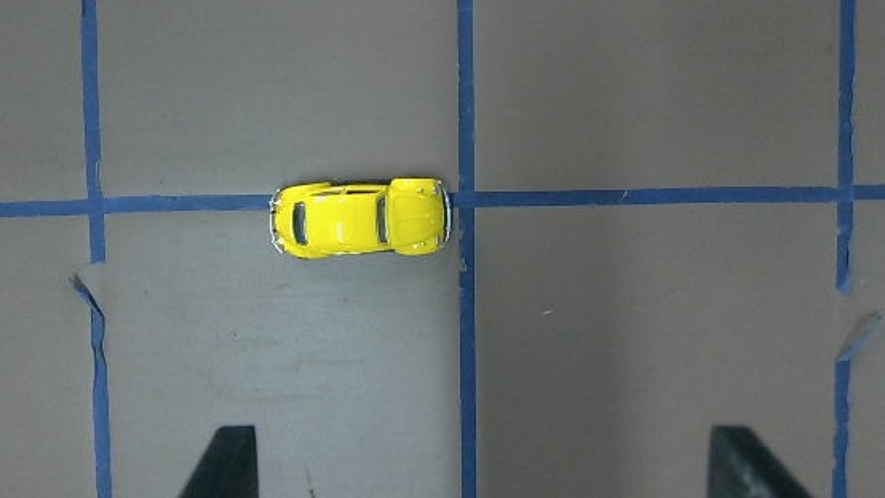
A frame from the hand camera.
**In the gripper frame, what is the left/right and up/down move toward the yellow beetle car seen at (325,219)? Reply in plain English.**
Go 7.2 cm to the left and 0.0 cm up.

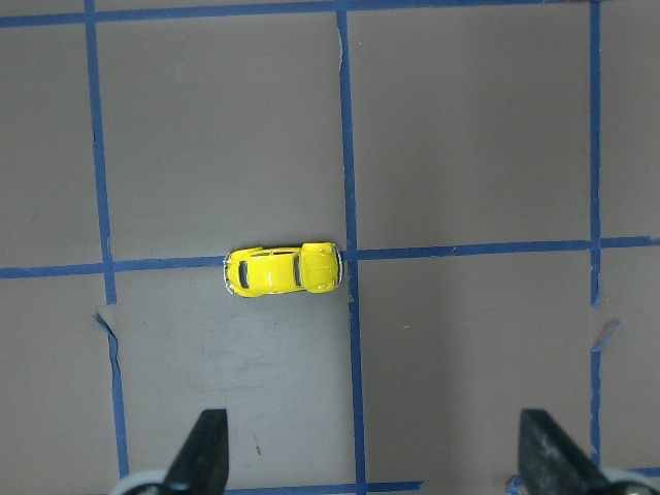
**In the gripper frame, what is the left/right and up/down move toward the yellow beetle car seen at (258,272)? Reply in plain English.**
Go 8.3 cm to the left and 0.4 cm up.

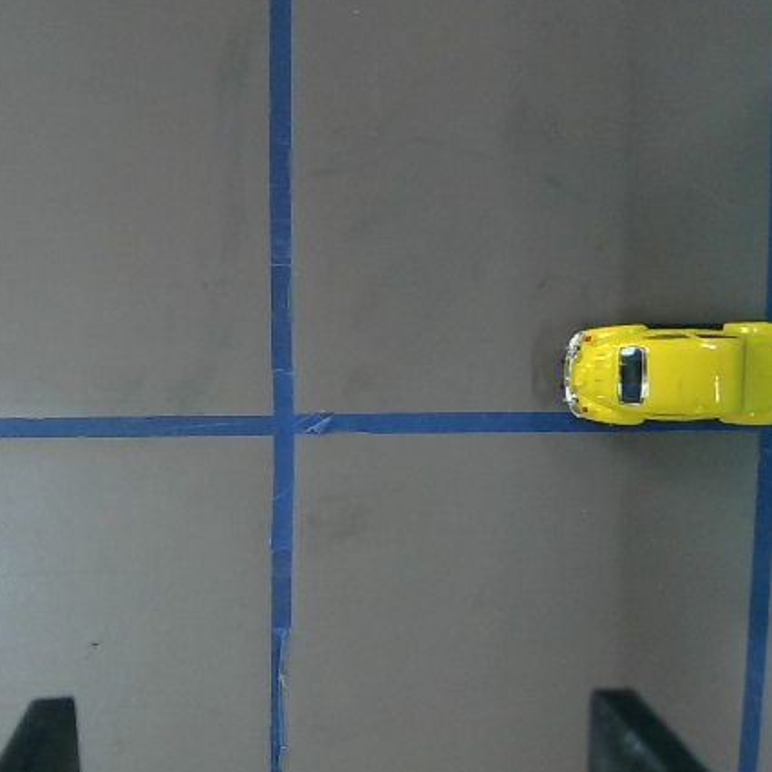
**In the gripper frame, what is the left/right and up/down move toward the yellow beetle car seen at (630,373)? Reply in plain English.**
Go 15.0 cm to the right and 4.9 cm up.

